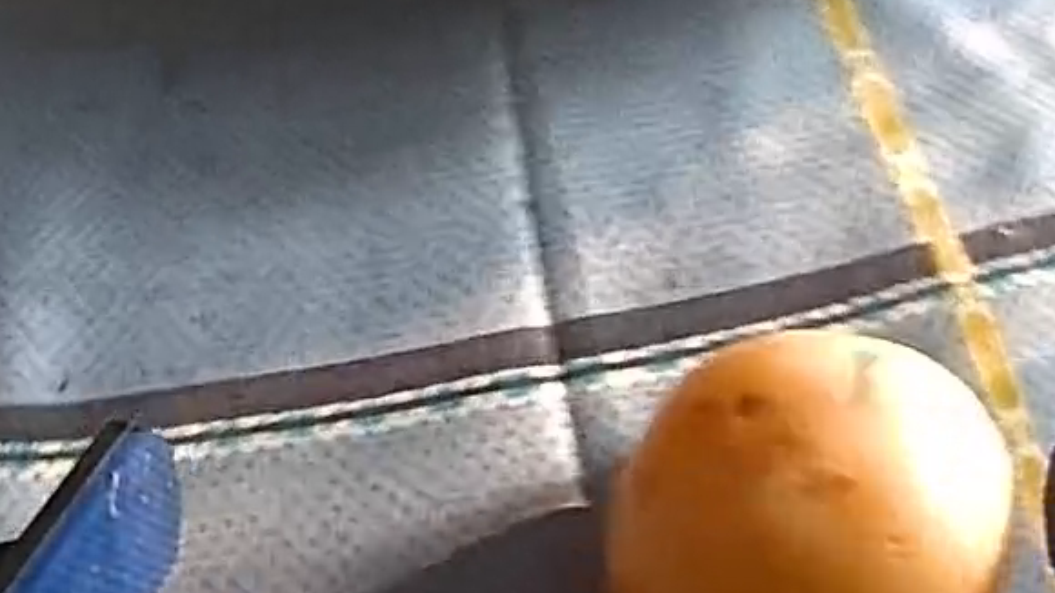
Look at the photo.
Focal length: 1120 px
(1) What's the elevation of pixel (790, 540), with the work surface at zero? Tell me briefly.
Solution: Its height is 0.029 m.
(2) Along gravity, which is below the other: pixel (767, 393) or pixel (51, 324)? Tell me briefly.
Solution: Pixel (51, 324) is lower.
